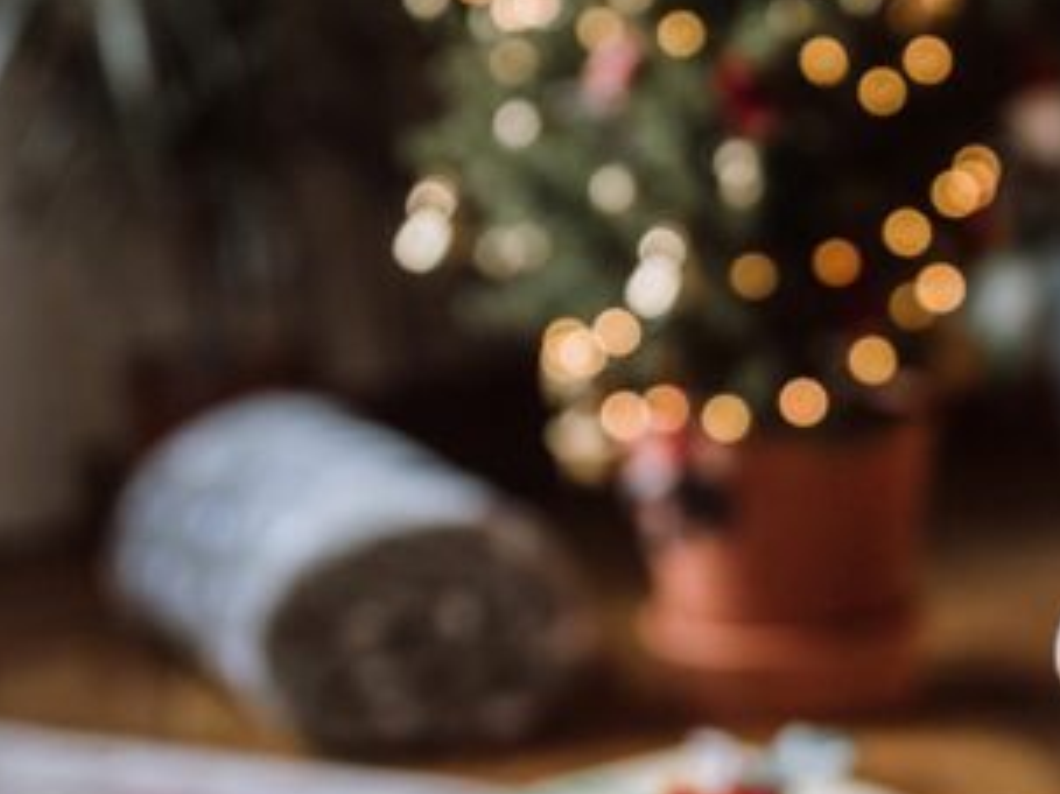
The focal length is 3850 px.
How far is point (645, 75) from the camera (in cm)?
241.0
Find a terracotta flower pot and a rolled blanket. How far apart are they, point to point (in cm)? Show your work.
Terracotta flower pot: pixel (785, 568), depth ≈ 246.5 cm
Rolled blanket: pixel (348, 578), depth ≈ 236.1 cm
Gap across the image ≈ 26.3 cm
Depth gap = 246.5 − 236.1 = 10.4 cm
Straight-line distance = √(gap across the image² + depth gap²) = √(26.3² + 10.4²) = 28.3 cm
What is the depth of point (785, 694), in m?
2.471
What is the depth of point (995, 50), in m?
2.498
